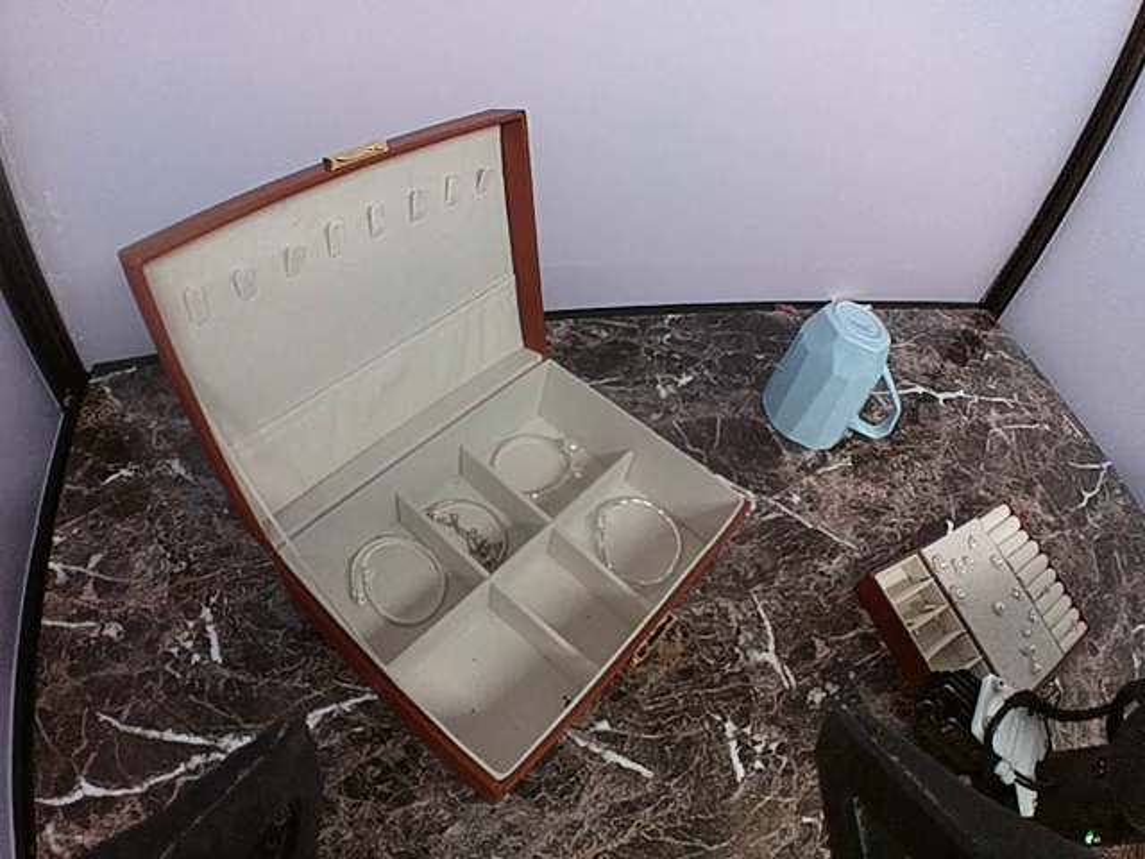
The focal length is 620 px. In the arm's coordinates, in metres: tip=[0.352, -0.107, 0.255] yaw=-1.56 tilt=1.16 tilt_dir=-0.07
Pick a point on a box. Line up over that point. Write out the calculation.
Box: at (478, 528)
Where the gripper would land: (489, 846)
Error right in the picture ≈ -0.016 m
Error up in the picture ≈ 0.197 m
Picture right, in the arm's axes = (cos(yaw), sin(yaw)) = (cos(-1.56), sin(-1.56)) = (0.011, -1.000)
Picture up, in the arm's axes = (-sin(yaw), cos(yaw)) = (1.000, 0.011)
Move = error right × picture right + error up × picture up = -0.016 × (0.011, -1.000) + 0.197 × (1.000, 0.011) = (0.197, 0.018) m
Goal = tip + move = (0.352, -0.107) + (0.197, 0.018) = (0.549, -0.089) m
Distance to move = √(0.197² + 0.018²) = 0.198 m
Lined up to begin with (within 0.02 m)? 0.198 ≥ 0.02, so no
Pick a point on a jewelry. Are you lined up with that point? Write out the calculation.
Jewelry: at (630, 500)
Where the gripper would land: (489, 846)
Error right in the picture ≈ 0.086 m
Error up in the picture ≈ 0.226 m
Picture right, in the arm's axes = (cos(yaw), sin(yaw)) = (cos(-1.56), sin(-1.56)) = (0.011, -1.000)
Picture up, in the arm's axes = (-sin(yaw), cos(yaw)) = (1.000, 0.011)
Move = error right × picture right + error up × picture up = 0.086 × (0.011, -1.000) + 0.226 × (1.000, 0.011) = (0.227, -0.084) m
Goal = tip + move = (0.352, -0.107) + (0.227, -0.084) = (0.579, -0.191) m
Distance to move = √(0.227² + (-0.084)²) = 0.242 m
Lined up (within 0.02 m)? 0.242 ≥ 0.02, so no
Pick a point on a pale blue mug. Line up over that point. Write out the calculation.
Pale blue mug: at (816, 392)
Where the gripper would land: (489, 846)
Error right in the picture ≈ 0.236 m
Error up in the picture ≈ 0.307 m
Picture right, in the arm's axes = (cos(yaw), sin(yaw)) = (cos(-1.56), sin(-1.56)) = (0.011, -1.000)
Picture up, in the arm's axes = (-sin(yaw), cos(yaw)) = (1.000, 0.011)
Move = error right × picture right + error up × picture up = 0.236 × (0.011, -1.000) + 0.307 × (1.000, 0.011) = (0.310, -0.233) m
Goal = tip + move = (0.352, -0.107) + (0.310, -0.233) = (0.662, -0.340) m
Distance to move = √(0.310² + (-0.233)²) = 0.388 m
Lined up to begin with (within 0.02 m)? 0.388 ≥ 0.02, so no
